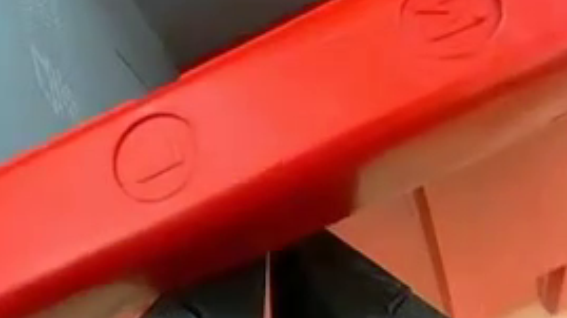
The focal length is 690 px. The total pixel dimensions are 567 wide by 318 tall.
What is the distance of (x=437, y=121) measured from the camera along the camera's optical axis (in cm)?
7.0

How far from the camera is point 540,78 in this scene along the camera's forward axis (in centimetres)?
7.0

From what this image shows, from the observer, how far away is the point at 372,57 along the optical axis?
7.3cm

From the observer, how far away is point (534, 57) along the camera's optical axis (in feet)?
0.23

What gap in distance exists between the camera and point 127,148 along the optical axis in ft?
0.25

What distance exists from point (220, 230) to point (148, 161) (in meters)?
0.01

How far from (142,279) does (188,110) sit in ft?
0.06

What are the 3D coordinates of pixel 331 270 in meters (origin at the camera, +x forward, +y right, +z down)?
(0.082, 0.005, 0.013)

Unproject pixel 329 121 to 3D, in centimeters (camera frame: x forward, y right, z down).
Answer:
(7.1, 0.5, -0.4)

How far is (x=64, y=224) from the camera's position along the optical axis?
0.07m

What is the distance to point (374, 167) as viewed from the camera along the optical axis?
73mm

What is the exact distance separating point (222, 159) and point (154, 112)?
1.1cm

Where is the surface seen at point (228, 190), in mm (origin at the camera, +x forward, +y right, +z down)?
(70, -6, 3)

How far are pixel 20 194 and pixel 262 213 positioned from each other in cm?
2.9

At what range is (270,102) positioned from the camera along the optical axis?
73mm

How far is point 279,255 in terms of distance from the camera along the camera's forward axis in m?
0.09

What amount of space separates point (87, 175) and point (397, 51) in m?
0.04

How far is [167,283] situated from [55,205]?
0.01 m
